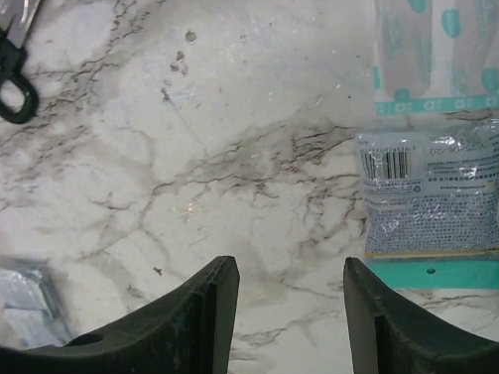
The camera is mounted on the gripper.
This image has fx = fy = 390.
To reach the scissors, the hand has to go left.
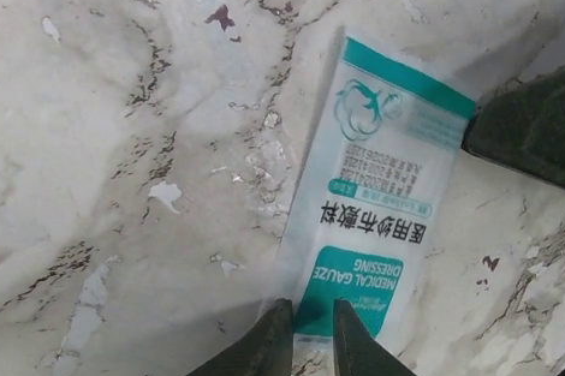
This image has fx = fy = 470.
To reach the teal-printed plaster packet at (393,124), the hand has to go right.
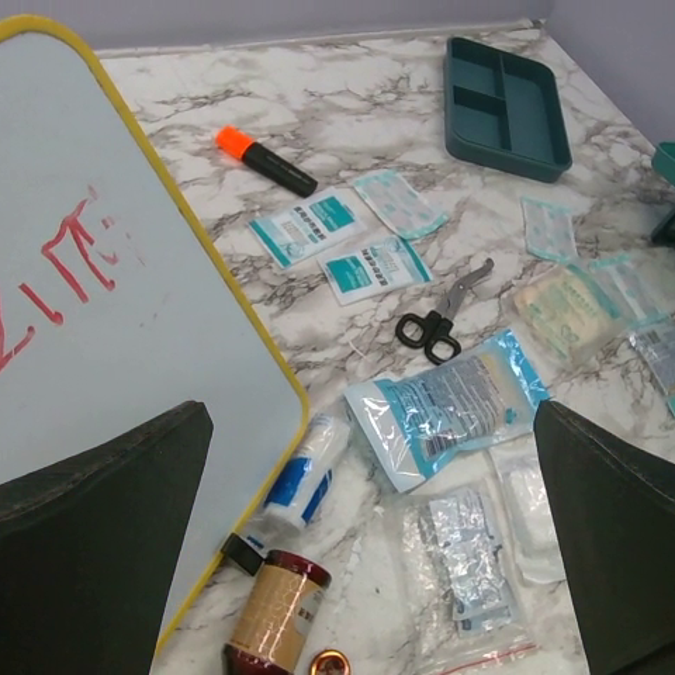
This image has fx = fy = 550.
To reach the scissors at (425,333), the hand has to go right.
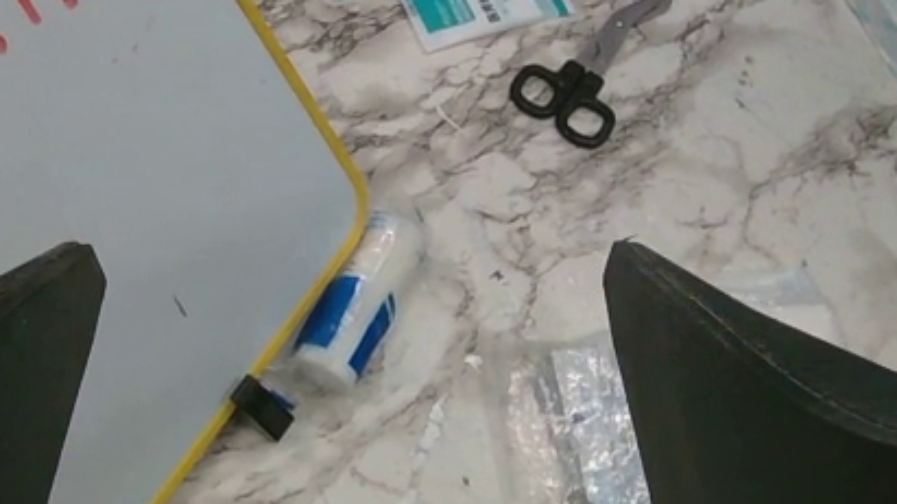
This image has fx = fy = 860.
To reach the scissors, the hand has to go right.
